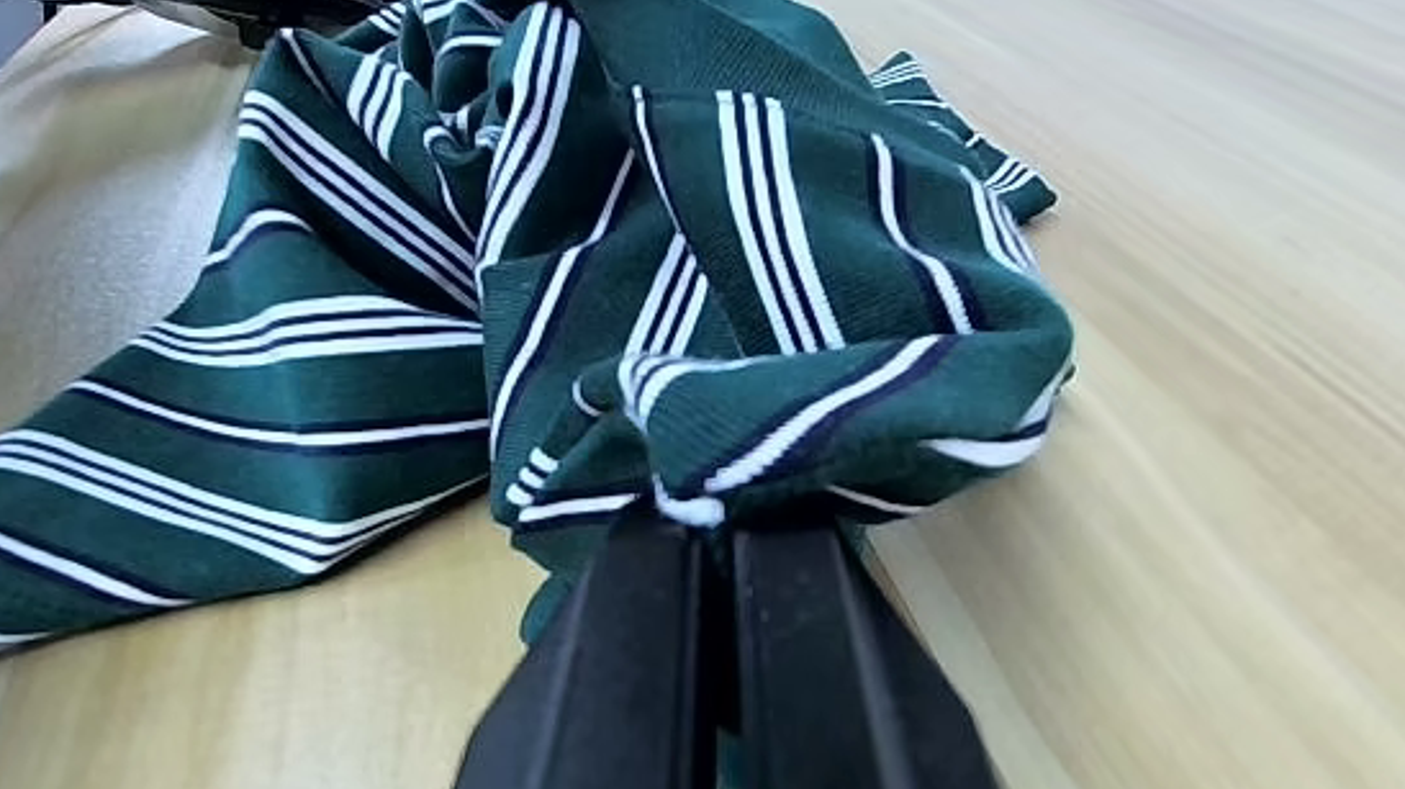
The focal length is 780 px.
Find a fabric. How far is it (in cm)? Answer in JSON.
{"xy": [584, 237], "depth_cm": 13.3}
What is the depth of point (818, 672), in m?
0.063
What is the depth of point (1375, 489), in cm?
15.6
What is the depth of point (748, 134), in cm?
11.6
